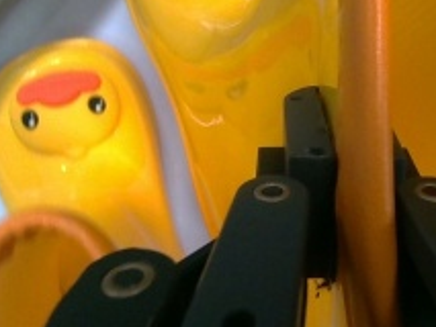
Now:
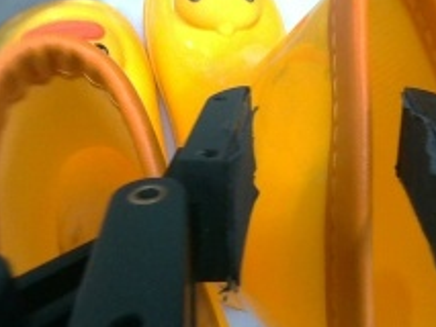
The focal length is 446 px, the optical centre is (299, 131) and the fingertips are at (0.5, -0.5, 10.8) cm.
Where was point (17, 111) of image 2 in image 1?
[3, 274]
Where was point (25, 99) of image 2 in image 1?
[11, 258]
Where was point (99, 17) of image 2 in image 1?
[95, 63]
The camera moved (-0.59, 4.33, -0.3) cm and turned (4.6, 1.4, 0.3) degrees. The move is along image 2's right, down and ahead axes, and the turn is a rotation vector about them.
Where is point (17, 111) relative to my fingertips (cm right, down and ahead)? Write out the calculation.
In image 1: (3, 274)
Lens distortion: small
With the camera's turn undone = (3, 274) rotated by (-4.6, -1.4, -0.3) degrees = (-21, 319)
Shift in y = 319 - 111 = 208 px
Pixels from centre = 319 - 131 = 188 px
Depth = (focal length * move down - pixels from centre * move ahead) / shift = (446 * 4.33 - 188 * (-0.3)) / 208 = (1931.18 - (-56.4)) / 208 = 1987.58 / 208 = 9.6 cm
Right of the camera = (x - centre x) * depth / focal length = (17 - 299) * 9.6 / 446 = -6.1 cm
Down from the camera = (y - centre y) * depth / focal length = (111 - 131) * 9.6 / 446 = -0.4 cm
Offset = (right, down, depth) - fingertips = (-6.1, -0.4, 9.6) - (0.5, -0.5, 10.8) = (-6.6, 0.1, -1.2) cm
Between the fingers? no
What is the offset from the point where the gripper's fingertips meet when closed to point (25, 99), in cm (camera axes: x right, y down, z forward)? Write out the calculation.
In image 1: (11, 258)
Lens distortion: small
With the camera's turn undone = (11, 258) rotated by (-4.6, -1.4, -0.3) degrees = (-12, 302)
Shift in y = 302 - 99 = 203 px
Pixels from centre = 302 - 131 = 171 px
Depth = (focal length * move down - pixels from centre * move ahead) / shift = (446 * 4.33 - 171 * (-0.3)) / 203 = (1931.18 - (-51.3)) / 203 = 1982.48 / 203 = 9.8 cm
Right of the camera = (x - centre x) * depth / focal length = (25 - 299) * 9.8 / 446 = -6.0 cm
Down from the camera = (y - centre y) * depth / focal length = (99 - 131) * 9.8 / 446 = -0.7 cm
Offset = (right, down, depth) - fingertips = (-6.0, -0.7, 9.8) - (0.5, -0.5, 10.8) = (-6.5, -0.2, -1.0) cm
Between the fingers? no
